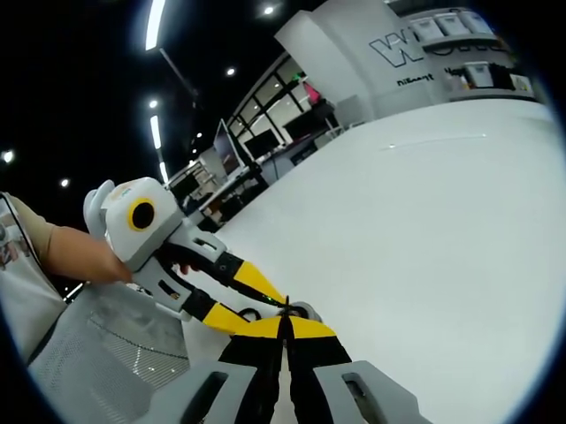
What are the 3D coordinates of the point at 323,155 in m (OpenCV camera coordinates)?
(0.147, -0.263, 0.686)

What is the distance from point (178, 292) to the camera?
0.410 feet

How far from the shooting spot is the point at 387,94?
789mm

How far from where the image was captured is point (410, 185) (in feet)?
0.733

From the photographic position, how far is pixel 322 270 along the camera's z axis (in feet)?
0.649

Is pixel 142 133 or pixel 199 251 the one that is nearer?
pixel 199 251

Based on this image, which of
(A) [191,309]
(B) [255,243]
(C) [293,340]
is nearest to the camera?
(C) [293,340]

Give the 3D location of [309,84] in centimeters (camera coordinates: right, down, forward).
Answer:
(30.7, -174.2, 185.2)

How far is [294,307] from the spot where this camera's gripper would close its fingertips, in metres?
0.021

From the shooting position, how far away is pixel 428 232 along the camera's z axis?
0.147m

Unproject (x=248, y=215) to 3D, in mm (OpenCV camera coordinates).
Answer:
(-107, -22, 544)

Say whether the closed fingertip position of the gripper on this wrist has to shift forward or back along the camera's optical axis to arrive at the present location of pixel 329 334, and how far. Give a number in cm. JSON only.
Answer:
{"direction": "back", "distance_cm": 4.7}

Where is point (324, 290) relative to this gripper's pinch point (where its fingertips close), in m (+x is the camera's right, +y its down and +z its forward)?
(0.034, 0.004, 0.048)

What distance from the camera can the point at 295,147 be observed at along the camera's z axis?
1859 mm

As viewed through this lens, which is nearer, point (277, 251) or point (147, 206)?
point (147, 206)

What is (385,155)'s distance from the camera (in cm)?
36.0

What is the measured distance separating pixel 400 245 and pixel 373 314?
0.253 ft

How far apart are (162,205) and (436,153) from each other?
0.418 meters

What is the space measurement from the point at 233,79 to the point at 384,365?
3.390 meters

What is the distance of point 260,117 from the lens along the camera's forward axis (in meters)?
3.351

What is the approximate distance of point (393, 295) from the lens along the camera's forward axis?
12.4cm

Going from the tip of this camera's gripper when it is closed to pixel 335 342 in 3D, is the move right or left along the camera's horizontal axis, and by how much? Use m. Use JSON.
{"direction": "right", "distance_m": 0.019}

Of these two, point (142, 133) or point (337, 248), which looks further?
point (142, 133)

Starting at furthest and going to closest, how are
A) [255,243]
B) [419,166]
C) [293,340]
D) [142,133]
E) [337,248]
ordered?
[142,133]
[255,243]
[419,166]
[337,248]
[293,340]

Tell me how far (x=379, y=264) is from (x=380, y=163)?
26.6 centimetres

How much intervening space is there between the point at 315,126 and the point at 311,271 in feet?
8.487

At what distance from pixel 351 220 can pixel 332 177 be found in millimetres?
205
